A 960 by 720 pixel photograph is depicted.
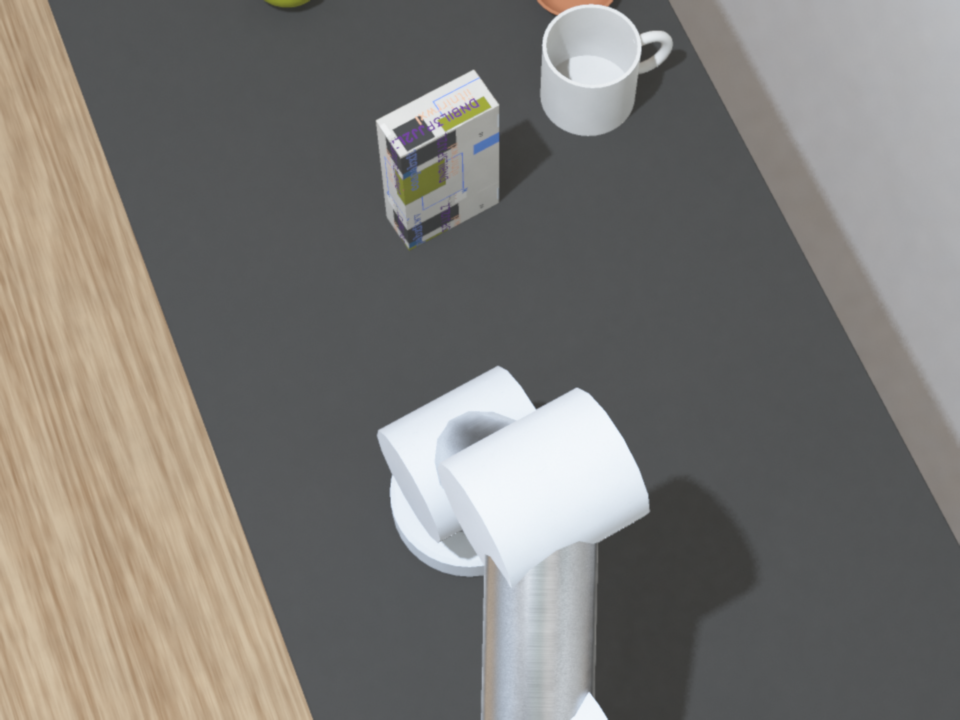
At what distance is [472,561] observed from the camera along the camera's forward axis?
1512 millimetres

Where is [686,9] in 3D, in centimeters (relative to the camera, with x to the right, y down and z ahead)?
(29.5, -50.1, 261.7)

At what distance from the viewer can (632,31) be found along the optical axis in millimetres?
1666

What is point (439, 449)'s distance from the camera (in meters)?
1.399

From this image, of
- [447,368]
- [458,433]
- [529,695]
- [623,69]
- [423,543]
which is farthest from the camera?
[623,69]

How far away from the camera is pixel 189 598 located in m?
2.398

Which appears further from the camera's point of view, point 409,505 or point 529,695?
point 409,505

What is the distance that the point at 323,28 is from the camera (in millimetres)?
1764

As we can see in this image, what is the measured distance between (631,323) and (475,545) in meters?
0.411

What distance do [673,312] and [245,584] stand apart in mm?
965

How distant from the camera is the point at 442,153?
1546mm

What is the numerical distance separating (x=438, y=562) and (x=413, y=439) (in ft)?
0.493

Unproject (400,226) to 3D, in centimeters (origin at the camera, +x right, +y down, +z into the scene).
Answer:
(-7.2, -12.0, 164.7)

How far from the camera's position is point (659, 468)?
1580 millimetres

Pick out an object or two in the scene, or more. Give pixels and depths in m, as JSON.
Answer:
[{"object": "box", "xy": [440, 159], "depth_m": 1.553}]

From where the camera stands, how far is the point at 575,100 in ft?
5.453

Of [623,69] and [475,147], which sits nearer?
[475,147]

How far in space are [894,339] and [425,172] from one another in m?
0.946
